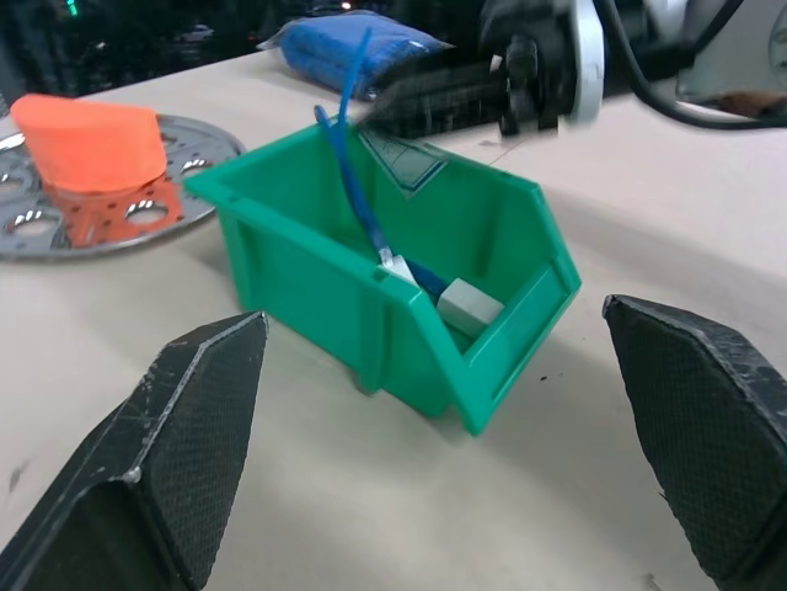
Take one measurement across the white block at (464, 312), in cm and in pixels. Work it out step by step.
True span ≈ 2.4 cm
Edge pixels: (456, 327), (478, 291)
Span in the image = sqrt((478 - 456)^2 + (327 - 291)^2) = 42 px
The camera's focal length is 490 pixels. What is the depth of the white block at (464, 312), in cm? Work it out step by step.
Depth = focal length * true span / span in the image = 490 * 2.4 / 42 = 28.0 cm
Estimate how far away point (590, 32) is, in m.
0.190
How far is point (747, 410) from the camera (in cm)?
6.1
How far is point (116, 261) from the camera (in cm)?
31.0
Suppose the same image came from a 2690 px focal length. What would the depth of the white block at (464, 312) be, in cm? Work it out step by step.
Depth = focal length * true span / span in the image = 2690 * 2.4 / 42 = 153.7 cm
